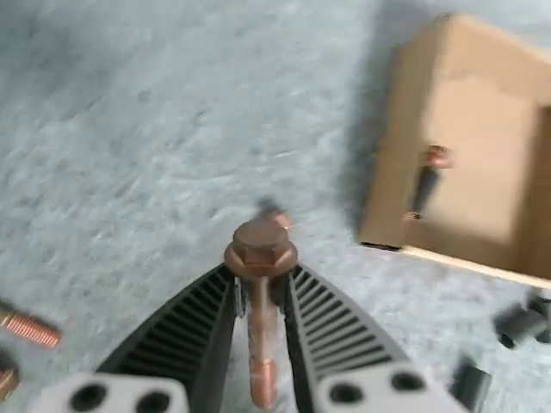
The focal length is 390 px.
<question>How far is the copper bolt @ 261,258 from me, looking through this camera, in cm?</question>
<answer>Roughly 10.9 cm from the viewpoint.</answer>
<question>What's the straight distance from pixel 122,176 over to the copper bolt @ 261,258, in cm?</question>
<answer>Roughly 15.3 cm in a straight line.</answer>
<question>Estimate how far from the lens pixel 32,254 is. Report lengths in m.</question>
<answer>Looks like 0.217 m.</answer>
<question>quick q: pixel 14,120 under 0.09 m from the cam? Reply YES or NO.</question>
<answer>NO</answer>
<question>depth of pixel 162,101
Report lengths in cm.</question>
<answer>Its depth is about 23.7 cm.</answer>
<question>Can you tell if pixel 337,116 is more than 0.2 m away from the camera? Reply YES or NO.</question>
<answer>YES</answer>
